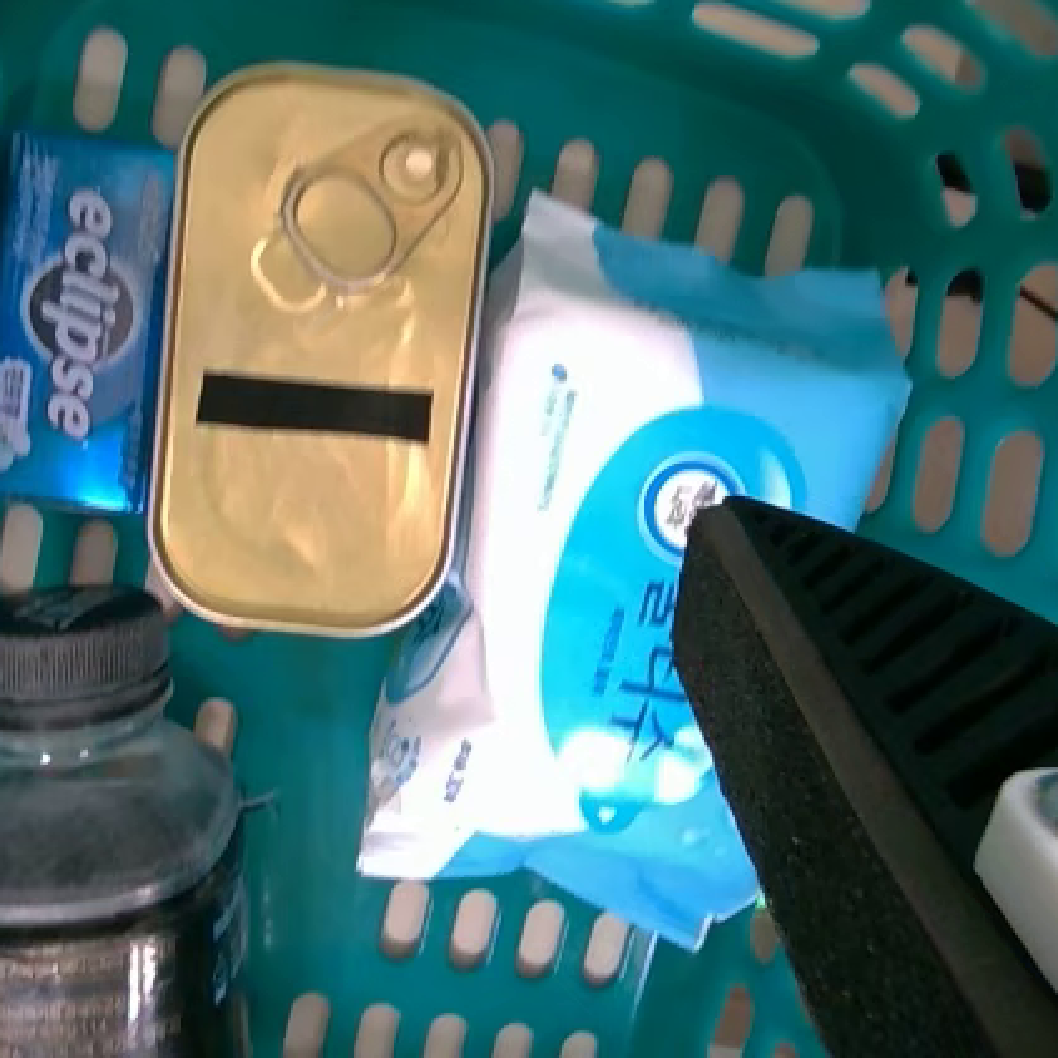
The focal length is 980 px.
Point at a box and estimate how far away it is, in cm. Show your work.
Location: (78, 317)
Edge pixels: (57, 502), (90, 140)
Size in pixels = √((90 − 57)² + (502 − 140)²) = 364 px
Real size ≈ 7.5 cm
Distance = focal length × real size ÷ size in pixels = 980 × 7.5 ÷ 364 = 20.2 cm
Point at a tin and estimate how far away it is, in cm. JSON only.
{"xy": [307, 520], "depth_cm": 18.3}
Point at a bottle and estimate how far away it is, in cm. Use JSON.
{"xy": [71, 836], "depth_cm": 17.8}
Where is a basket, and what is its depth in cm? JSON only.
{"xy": [347, 13], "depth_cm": 21.8}
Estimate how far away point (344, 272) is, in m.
0.179
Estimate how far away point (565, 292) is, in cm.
18.8
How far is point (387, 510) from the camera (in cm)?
18.4
